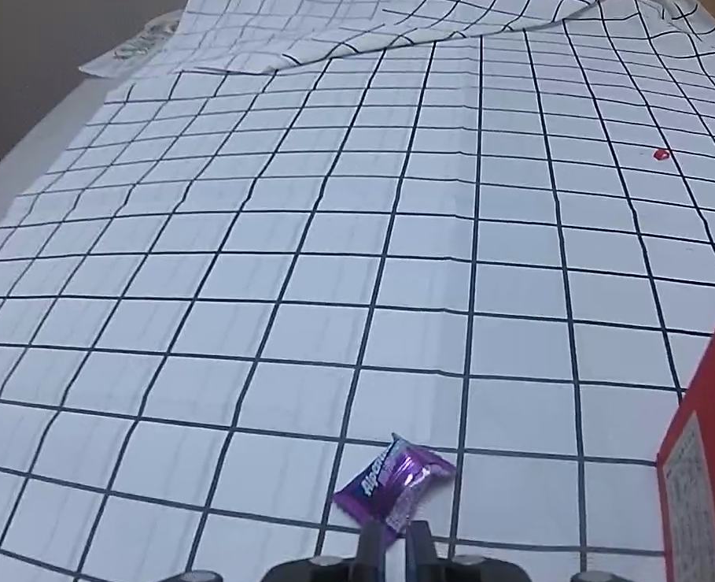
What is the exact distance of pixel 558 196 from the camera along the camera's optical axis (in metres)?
0.343

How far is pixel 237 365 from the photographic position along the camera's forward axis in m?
0.265

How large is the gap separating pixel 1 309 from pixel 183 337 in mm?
147

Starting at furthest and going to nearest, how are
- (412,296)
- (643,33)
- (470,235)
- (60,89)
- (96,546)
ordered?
1. (60,89)
2. (643,33)
3. (470,235)
4. (412,296)
5. (96,546)

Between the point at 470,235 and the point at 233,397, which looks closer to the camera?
the point at 233,397

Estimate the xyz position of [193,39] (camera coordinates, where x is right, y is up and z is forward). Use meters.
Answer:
(-0.200, 0.312, 0.651)

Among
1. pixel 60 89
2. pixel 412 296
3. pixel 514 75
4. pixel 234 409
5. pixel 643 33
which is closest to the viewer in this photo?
pixel 234 409

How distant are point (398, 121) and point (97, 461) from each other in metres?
0.319

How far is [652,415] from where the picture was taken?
22.0 centimetres

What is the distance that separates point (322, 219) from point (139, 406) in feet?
0.499

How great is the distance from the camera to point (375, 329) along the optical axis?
273 millimetres

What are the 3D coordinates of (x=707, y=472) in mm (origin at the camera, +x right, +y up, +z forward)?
(108, -52, 151)

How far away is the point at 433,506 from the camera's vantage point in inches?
7.99

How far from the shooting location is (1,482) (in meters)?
0.229

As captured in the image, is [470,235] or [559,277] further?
[470,235]

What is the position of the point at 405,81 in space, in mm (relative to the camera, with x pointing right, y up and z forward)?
(39, 186, 493)

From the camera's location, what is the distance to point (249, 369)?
0.861 feet

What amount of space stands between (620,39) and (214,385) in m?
0.575

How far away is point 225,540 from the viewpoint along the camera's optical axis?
0.201 m

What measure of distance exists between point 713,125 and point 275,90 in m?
0.379

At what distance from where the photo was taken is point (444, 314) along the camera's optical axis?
27.6 centimetres

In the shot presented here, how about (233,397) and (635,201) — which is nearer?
(233,397)

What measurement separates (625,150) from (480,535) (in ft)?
1.015
